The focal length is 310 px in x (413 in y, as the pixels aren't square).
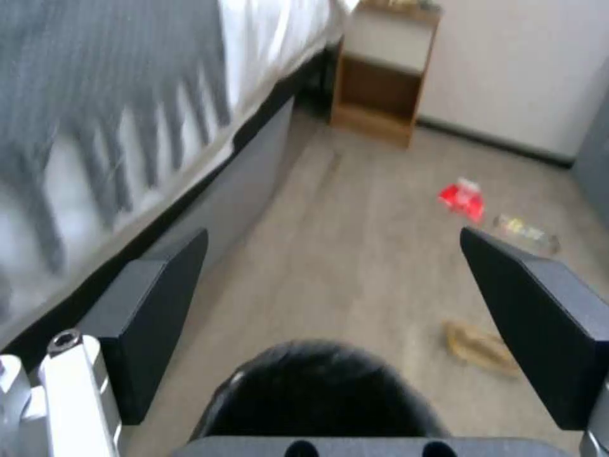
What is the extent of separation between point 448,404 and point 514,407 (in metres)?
0.147

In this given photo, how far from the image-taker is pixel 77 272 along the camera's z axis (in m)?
0.312

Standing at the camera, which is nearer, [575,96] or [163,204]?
[163,204]

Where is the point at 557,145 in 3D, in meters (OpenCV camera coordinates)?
(1.294, -0.329, 1.581)

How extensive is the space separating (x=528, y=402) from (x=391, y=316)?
0.309 metres

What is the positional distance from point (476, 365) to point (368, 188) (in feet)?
2.054

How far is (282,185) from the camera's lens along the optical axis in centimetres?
111.4

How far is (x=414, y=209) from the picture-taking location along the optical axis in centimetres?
113.1

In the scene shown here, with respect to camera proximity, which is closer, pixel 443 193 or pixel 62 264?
pixel 62 264

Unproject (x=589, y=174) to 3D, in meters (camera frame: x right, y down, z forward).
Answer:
(1.278, -0.190, 1.390)

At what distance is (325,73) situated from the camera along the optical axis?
1727 millimetres

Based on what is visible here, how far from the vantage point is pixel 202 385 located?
58.8 centimetres

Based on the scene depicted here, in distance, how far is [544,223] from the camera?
119.9cm

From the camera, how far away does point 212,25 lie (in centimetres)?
45.8

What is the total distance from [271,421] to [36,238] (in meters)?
0.261

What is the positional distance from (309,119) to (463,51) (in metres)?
0.809

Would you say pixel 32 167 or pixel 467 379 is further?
pixel 467 379

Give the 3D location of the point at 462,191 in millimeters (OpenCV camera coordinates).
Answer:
(584, -112, 1159)

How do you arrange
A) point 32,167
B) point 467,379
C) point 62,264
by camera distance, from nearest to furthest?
point 32,167 < point 62,264 < point 467,379

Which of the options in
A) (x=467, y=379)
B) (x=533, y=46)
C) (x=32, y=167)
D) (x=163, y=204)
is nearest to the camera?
(x=32, y=167)

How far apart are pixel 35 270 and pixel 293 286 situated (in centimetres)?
56.3

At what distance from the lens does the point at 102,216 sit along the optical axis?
1.046ft

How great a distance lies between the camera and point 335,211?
1053mm
